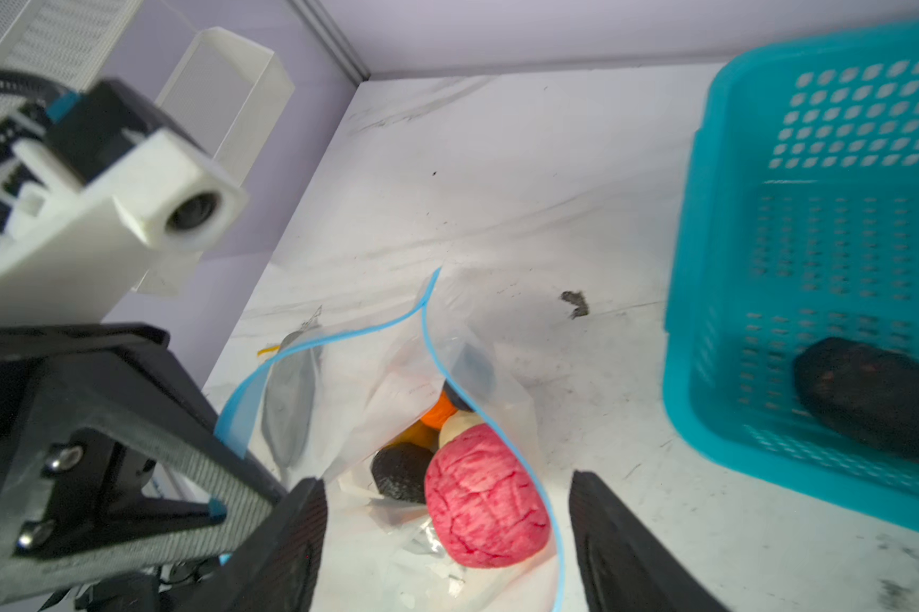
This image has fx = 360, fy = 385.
Operator: If a printed copy of the photo were rotated by 180 degrees twice, where would the teal basket seen at (821, 232) be, left or right?
Robot: right
Operator: Which direction, right or left, is a sideways-moving arm going if it passes over the dark food seen at (868, 389) before the pink food seen at (488, 512)?
Robot: left
Operator: Panning which way, right or left, would carry the dark food seen at (868, 389) out of view before it ever reaches the centre?
Robot: left
Operator: If a scanner read this picture from top to bottom, which of the dark food seen at (868, 389) or the pink food seen at (488, 512) would get scanned first?
Robot: the dark food
Operator: After a horizontal flip (left swapped with right), which half of the image would the part of the teal basket seen at (821, 232) be in, left or right?
Robot: left
